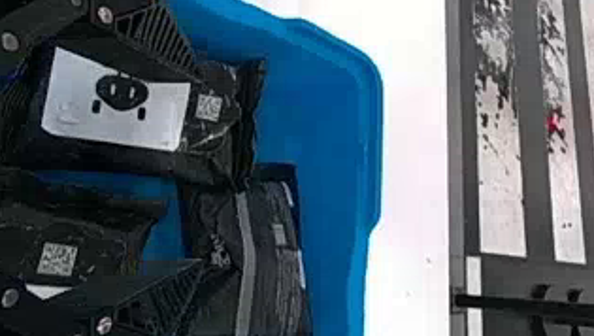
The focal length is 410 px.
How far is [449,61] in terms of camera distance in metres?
1.842

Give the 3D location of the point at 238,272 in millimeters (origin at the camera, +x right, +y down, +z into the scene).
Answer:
(-34, 62, 246)

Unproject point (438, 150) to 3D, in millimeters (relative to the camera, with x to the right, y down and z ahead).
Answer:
(157, -20, 438)

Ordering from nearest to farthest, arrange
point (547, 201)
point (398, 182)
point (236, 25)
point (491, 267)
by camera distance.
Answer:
point (236, 25), point (398, 182), point (491, 267), point (547, 201)

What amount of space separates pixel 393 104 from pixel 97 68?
274mm

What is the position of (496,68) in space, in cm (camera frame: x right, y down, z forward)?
(107.2, -53.3, 208.7)

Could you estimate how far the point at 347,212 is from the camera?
0.274 metres

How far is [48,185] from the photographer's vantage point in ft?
0.715

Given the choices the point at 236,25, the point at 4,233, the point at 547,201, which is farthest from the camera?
the point at 547,201

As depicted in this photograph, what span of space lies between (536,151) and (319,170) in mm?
2339

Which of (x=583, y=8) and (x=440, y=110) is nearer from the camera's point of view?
(x=440, y=110)

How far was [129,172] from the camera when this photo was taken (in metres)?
0.251

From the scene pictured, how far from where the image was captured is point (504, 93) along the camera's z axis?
6.855 feet

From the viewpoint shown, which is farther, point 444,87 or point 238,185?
point 444,87

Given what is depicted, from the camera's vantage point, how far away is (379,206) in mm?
271

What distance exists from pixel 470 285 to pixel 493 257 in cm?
22.6

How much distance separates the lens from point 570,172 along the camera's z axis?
2414 mm

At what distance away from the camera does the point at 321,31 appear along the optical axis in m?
0.270

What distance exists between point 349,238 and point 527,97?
7.890 ft

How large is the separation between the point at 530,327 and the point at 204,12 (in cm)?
221.8

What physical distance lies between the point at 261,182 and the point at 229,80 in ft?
0.238

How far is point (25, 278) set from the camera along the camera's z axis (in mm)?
197

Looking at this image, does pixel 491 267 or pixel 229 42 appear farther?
pixel 491 267
